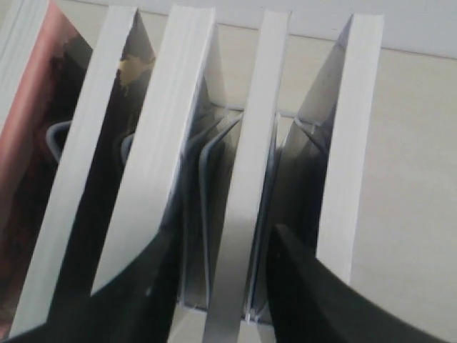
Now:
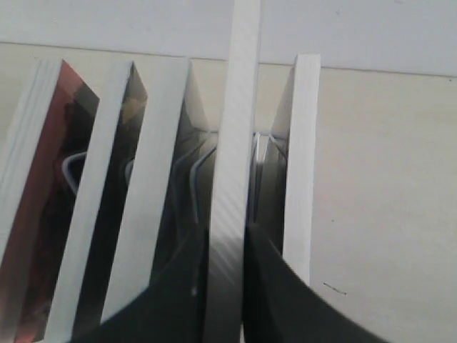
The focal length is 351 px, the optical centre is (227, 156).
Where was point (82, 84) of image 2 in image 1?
[75, 34]
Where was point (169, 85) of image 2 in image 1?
[182, 40]
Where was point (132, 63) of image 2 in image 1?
[136, 10]
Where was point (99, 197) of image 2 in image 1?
[85, 178]
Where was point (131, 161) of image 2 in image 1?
[130, 136]
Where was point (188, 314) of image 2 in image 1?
on the gripper
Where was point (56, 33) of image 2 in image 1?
out of view
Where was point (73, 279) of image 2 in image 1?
[46, 280]
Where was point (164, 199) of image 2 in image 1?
[168, 187]
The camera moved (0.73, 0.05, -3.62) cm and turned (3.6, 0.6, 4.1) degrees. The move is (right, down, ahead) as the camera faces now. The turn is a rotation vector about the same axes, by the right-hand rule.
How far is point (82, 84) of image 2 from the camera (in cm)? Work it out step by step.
In image 1: (75, 34)
Lens distortion: small
Corrected for the turn = (75, 34) rotated by (-3.6, -0.6, -4.1) degrees = (66, 69)
Disparity in x = 66 - 82 = -16 px
Pixels from centre = 66 - 227 = -161 px
Depth = (focal length * move right - pixels from centre * move ahead) / disparity = (351 * 0.73 - (-161) * (-3.62)) / (-16) = (256.23 - 582.82) / (-16) = -326.59 / (-16) = 20.4 cm
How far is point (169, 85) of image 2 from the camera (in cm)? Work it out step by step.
In image 1: (182, 40)
Lens distortion: small
Corrected for the turn = (182, 40) rotated by (-3.6, -0.6, -4.1) degrees = (172, 67)
Disparity in y = 67 - 85 = -18 px
Pixels from centre = 67 - 156 = -89 px
Depth = (focal length * move down - pixels from centre * move ahead) / disparity = (351 * 0.05 - (-89) * (-3.62)) / (-18) = (17.55 - 322.18) / (-18) = -304.63 / (-18) = 16.9 cm
